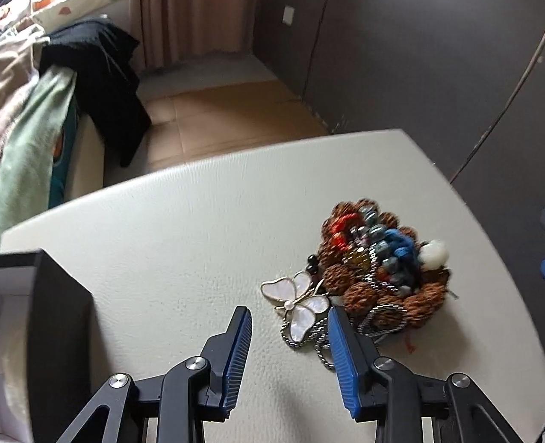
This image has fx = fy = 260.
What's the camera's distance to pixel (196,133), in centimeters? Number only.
90.9
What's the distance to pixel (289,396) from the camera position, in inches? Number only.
4.6
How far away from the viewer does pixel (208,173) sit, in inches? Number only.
7.9
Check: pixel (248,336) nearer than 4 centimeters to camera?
no
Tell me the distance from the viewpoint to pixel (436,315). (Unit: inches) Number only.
5.8
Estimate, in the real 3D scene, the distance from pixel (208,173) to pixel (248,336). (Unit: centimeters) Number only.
13.3
